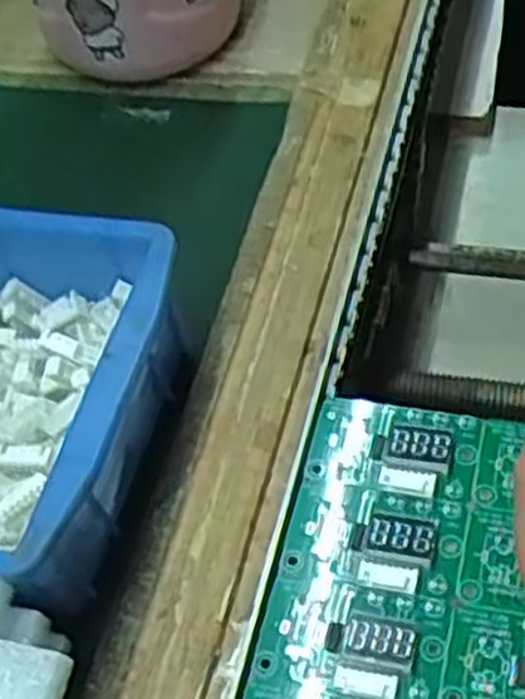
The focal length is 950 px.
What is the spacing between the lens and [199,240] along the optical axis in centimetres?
40.6

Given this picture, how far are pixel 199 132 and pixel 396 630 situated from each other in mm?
251

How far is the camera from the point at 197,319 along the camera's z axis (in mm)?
385

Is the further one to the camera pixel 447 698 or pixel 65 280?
pixel 65 280

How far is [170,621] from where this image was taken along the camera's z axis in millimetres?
319

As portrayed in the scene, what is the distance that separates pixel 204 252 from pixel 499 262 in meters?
0.17

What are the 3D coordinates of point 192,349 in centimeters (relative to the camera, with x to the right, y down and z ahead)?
(-2.7, 0.0, 37.8)

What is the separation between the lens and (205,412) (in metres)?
0.36

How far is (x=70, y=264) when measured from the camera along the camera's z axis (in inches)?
14.37

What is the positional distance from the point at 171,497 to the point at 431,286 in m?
0.23

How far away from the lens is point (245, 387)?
1.208 feet

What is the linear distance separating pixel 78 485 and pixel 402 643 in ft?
0.39

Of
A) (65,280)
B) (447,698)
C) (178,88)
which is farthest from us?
(178,88)

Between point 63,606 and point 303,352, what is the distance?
130 mm

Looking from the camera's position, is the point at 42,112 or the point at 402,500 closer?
the point at 402,500

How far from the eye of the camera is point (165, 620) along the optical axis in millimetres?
319

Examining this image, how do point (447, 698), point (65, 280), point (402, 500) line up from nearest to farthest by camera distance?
1. point (447, 698)
2. point (402, 500)
3. point (65, 280)

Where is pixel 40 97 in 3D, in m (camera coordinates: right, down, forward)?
(-0.106, -0.122, 0.482)

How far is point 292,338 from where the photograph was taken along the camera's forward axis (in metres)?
0.38

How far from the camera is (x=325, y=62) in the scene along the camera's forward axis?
46.7 cm

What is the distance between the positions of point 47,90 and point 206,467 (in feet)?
0.76

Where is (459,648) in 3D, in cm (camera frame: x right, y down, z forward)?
(6.5, 10.0, 30.7)

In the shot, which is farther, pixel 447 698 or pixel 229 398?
pixel 229 398
